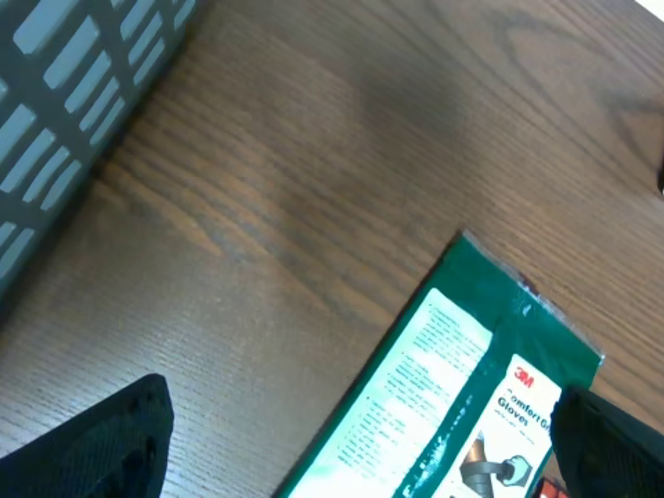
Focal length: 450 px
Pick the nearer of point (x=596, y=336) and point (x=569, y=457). point (x=569, y=457)
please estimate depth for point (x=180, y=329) 0.262 meters
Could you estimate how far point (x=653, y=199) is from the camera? 0.337 meters
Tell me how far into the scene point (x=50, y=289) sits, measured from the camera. 0.252 meters
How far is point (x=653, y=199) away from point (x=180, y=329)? 0.361 meters
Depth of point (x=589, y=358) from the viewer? 0.301 meters
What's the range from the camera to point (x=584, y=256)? 0.319 meters
